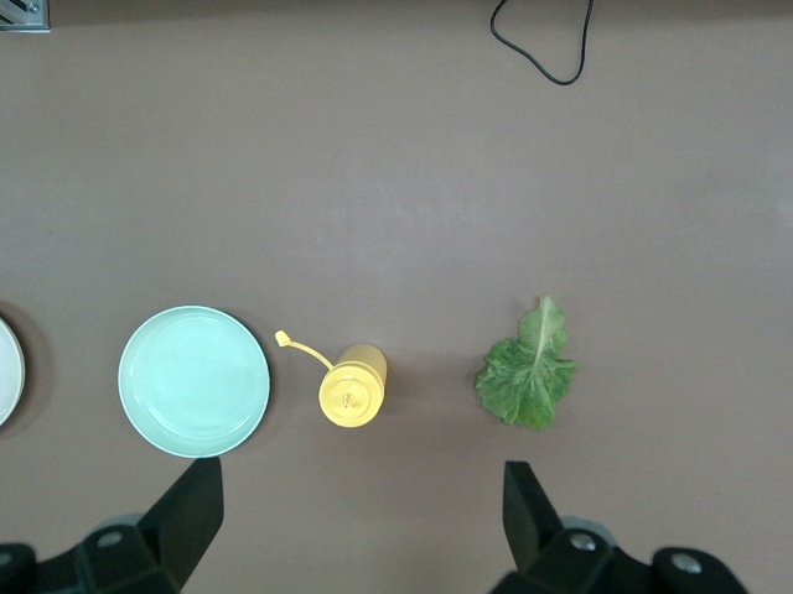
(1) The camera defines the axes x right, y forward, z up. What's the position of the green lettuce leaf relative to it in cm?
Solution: [15.8, 60.7, -10.0]
